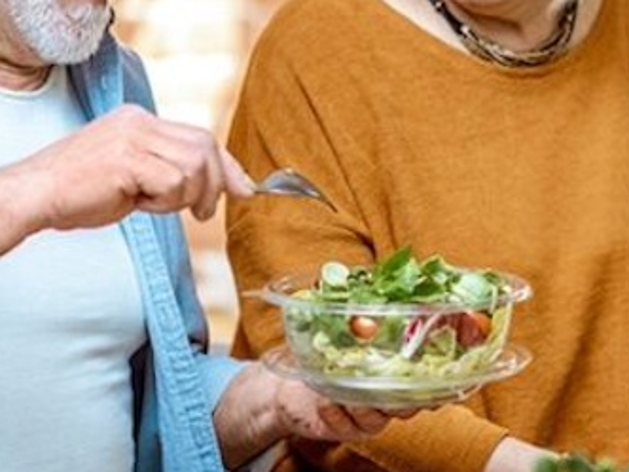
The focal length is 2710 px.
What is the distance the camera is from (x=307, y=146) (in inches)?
110

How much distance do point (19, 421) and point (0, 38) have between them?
36 centimetres

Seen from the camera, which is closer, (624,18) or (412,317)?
(412,317)

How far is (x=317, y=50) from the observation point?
9.38ft

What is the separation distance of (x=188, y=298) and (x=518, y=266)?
35cm

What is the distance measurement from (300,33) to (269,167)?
0.52ft

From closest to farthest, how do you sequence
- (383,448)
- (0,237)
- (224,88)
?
(0,237), (383,448), (224,88)

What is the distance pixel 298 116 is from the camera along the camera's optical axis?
282 centimetres

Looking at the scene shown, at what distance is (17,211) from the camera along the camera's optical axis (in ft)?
7.29

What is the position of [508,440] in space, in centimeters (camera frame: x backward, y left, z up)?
(-272, -20, -21)

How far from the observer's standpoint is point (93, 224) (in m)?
2.27

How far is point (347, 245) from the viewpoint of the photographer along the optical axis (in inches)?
108

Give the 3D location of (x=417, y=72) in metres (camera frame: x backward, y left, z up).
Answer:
(-2.87, -0.11, 0.17)

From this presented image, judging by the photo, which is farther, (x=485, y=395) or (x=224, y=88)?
(x=224, y=88)

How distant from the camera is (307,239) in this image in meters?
2.75

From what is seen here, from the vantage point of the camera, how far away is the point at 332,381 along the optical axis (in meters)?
2.31

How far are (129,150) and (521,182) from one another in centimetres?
73

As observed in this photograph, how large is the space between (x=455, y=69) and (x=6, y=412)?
67 cm

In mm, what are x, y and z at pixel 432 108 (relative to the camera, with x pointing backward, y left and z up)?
(-2866, -125, 135)

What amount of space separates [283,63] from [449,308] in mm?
634

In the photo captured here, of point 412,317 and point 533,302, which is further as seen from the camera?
point 533,302

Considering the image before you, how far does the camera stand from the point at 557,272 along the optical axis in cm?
286

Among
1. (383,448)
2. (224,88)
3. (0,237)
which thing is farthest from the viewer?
(224,88)
